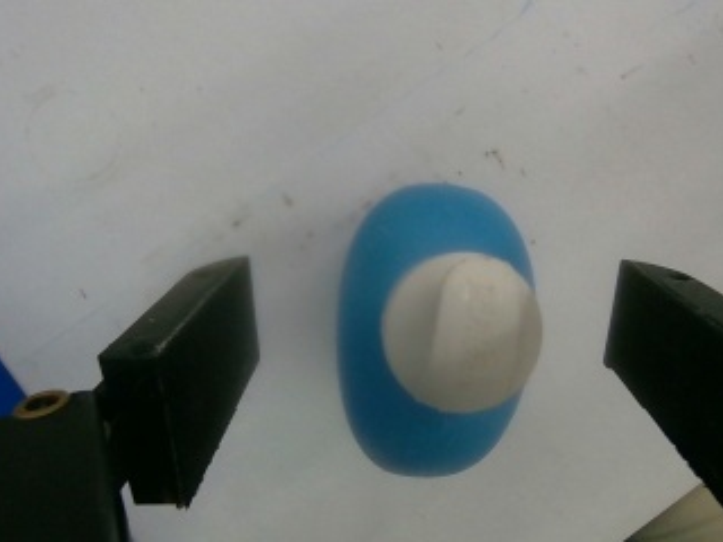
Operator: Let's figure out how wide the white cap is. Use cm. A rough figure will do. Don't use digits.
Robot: Three centimetres
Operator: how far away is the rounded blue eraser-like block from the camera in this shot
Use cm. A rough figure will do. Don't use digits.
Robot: Twelve centimetres
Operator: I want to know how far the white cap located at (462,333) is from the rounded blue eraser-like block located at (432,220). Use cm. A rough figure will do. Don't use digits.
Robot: Four centimetres
